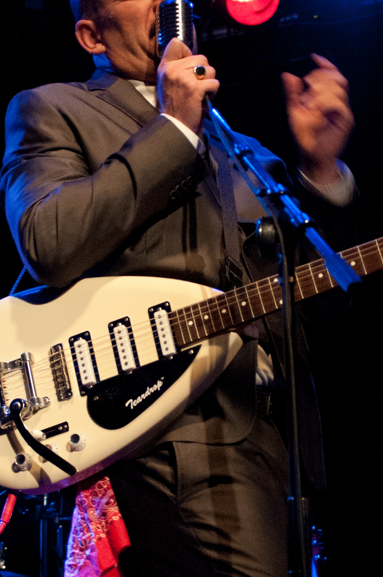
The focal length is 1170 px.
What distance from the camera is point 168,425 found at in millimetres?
2308

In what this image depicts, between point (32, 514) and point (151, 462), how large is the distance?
327cm

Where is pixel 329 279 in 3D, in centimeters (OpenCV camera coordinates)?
(29, -2, 242)

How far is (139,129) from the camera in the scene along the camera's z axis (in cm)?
259

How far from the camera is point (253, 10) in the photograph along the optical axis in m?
6.34

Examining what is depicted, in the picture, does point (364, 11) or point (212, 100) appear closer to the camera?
point (212, 100)

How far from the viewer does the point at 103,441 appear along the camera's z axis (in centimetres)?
229

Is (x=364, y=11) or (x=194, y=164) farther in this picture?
(x=364, y=11)

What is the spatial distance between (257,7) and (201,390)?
172 inches

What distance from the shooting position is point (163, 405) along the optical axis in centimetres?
229

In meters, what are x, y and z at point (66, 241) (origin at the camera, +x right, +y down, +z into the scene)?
(-0.24, -0.09, 2.29)

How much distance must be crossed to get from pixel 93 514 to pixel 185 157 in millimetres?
743

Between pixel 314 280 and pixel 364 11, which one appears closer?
pixel 314 280

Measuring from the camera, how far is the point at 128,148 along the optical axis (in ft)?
7.74

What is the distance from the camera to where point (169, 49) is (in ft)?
7.85

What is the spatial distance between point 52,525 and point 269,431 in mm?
3634

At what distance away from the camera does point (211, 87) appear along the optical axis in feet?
7.67

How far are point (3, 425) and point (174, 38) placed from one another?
0.86m

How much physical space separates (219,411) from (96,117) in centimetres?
75

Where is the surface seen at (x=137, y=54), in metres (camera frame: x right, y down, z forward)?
(-0.13, -0.56, 2.85)

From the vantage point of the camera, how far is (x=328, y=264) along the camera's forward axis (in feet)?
6.72
